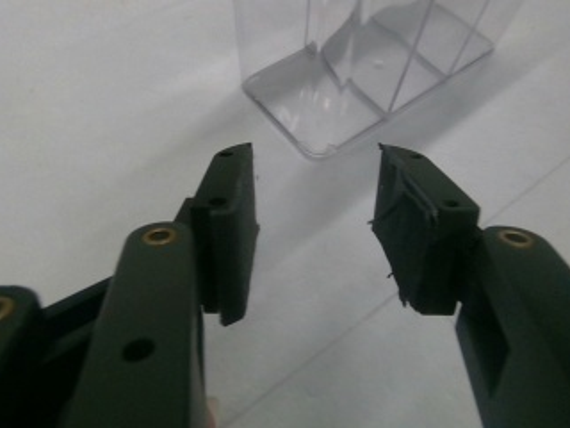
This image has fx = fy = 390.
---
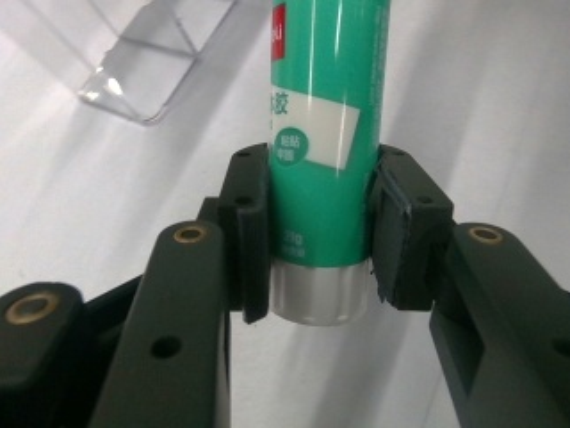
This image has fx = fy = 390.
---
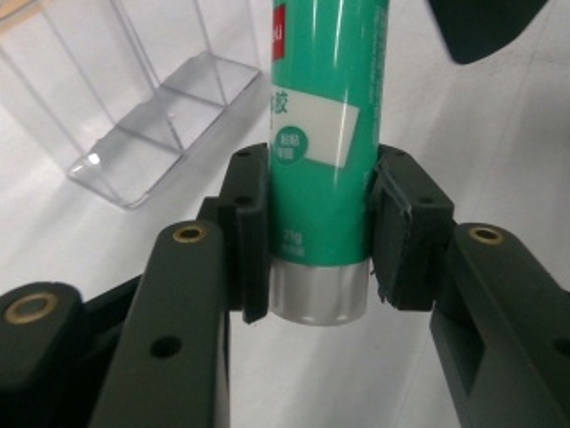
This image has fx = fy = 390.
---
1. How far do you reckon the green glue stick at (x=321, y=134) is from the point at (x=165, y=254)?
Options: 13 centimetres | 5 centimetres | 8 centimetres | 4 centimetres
4 centimetres
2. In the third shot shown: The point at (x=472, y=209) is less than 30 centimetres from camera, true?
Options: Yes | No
Yes
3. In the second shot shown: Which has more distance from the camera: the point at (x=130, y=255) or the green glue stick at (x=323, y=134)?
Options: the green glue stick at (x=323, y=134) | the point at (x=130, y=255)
the point at (x=130, y=255)
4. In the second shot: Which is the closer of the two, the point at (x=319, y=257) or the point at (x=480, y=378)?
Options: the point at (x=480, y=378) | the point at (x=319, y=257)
the point at (x=480, y=378)
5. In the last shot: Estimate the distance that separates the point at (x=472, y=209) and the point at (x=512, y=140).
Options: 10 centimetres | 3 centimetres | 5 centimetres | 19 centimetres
5 centimetres
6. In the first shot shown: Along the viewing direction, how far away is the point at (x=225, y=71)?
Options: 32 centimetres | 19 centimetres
19 centimetres
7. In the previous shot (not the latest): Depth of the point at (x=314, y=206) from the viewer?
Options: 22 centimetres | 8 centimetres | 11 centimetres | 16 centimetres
8 centimetres
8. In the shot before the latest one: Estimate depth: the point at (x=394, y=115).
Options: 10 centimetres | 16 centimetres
16 centimetres
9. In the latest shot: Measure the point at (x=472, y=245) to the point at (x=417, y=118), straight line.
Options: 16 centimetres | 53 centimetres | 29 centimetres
16 centimetres
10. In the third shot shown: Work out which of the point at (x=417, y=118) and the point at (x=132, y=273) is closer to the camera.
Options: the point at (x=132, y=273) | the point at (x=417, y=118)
the point at (x=132, y=273)
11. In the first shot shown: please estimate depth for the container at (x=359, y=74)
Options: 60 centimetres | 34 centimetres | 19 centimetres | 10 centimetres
19 centimetres
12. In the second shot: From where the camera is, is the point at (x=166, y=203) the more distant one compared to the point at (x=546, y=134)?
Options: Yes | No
Yes
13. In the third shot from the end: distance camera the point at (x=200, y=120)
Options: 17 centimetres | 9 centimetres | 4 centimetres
17 centimetres
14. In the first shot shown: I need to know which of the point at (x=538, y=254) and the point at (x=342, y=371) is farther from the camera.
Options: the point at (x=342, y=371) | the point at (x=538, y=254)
the point at (x=342, y=371)
